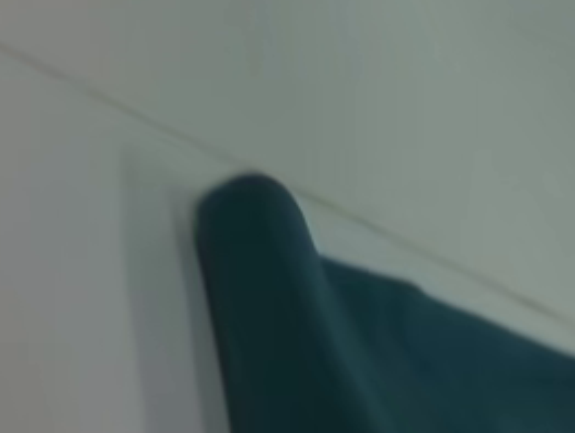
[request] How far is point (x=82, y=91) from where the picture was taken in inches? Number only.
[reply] 15.7
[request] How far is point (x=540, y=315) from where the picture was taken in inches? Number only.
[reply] 21.5
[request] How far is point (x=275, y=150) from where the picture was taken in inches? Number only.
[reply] 18.2
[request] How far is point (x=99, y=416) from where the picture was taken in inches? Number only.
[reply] 13.0
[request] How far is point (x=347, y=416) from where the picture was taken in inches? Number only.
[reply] 13.9
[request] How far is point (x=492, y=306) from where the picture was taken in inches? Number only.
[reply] 20.5
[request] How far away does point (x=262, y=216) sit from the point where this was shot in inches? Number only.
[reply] 15.5
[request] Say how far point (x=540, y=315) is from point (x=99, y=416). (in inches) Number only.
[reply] 10.4
